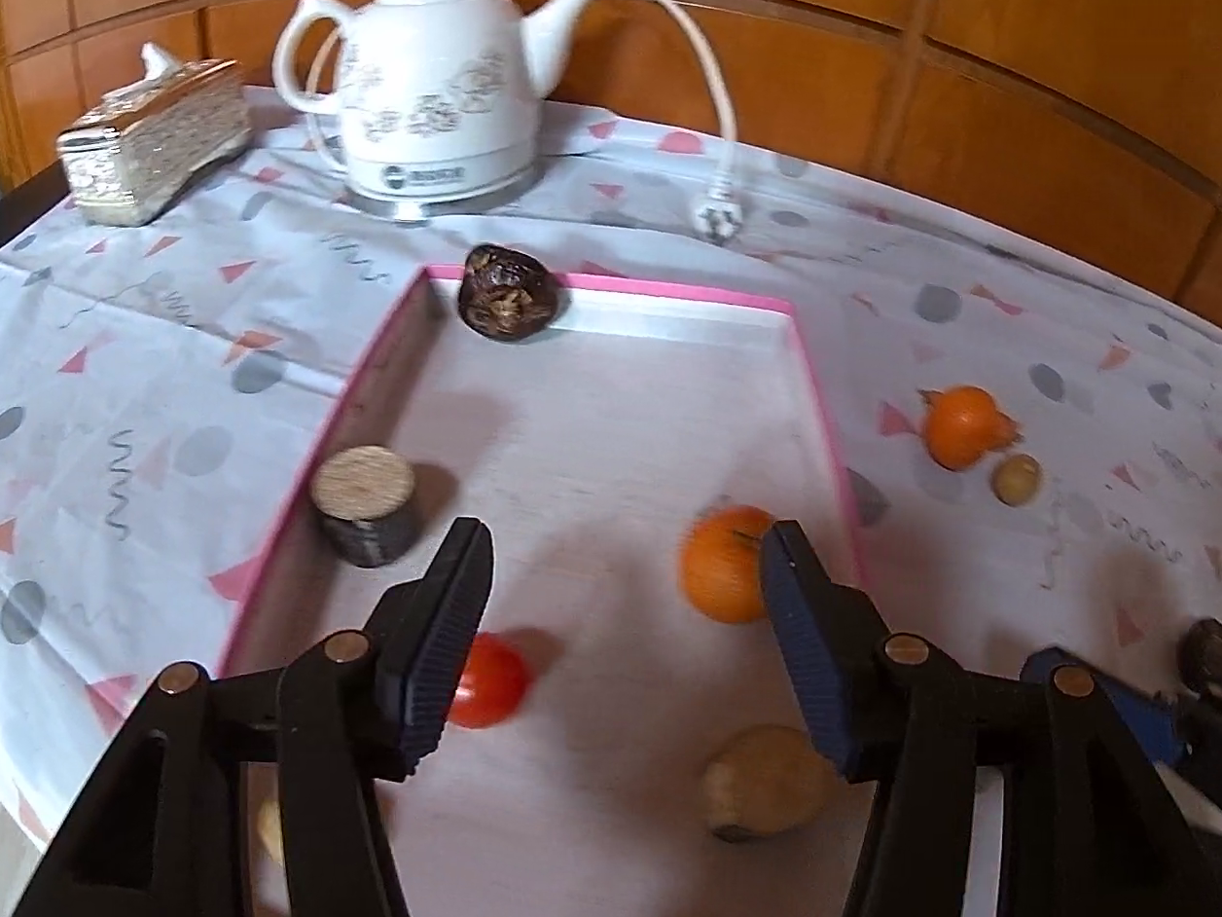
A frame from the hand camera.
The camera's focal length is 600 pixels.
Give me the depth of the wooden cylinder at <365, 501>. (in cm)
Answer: 17.6 cm
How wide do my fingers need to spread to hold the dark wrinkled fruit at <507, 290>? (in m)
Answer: 0.051 m
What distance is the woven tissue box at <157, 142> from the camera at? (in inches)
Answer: 14.0 in
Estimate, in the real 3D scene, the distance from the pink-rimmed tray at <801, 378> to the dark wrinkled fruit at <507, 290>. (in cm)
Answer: 13.8 cm
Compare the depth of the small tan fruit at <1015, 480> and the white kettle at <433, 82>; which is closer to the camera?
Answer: the small tan fruit
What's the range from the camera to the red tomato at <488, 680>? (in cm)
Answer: 14.1 cm
